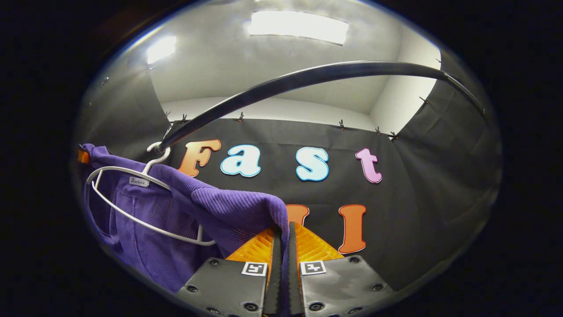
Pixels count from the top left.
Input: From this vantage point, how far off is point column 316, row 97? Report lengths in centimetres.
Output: Maybe 194.9 centimetres.
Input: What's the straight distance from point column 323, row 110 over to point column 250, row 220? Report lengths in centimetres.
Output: Approximately 206.9 centimetres.
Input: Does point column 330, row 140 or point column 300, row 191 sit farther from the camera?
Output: Point column 330, row 140 is further away.
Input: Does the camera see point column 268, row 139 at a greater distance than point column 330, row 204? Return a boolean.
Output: True
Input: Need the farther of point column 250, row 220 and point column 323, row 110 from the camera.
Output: I think point column 323, row 110.
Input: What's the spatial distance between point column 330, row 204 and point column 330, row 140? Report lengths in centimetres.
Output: About 52.5 centimetres.
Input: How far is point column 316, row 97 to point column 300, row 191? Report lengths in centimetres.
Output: I'd say 186.4 centimetres.
